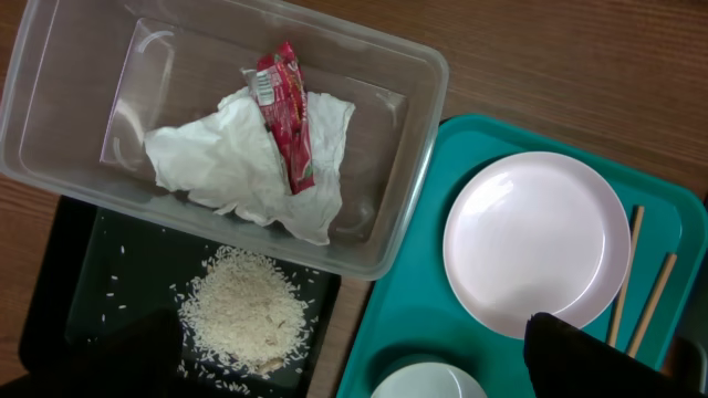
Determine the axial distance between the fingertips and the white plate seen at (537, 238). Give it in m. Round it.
0.25 m.
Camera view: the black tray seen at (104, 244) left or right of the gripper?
Left.
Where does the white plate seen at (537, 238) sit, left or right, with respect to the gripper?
Right.
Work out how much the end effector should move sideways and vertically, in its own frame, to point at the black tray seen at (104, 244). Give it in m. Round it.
0.26 m left, 0.13 m down.
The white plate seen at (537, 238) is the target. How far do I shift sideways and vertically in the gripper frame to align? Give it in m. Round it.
0.19 m right, 0.13 m down.
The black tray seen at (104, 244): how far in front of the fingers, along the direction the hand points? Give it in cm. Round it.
24 cm.
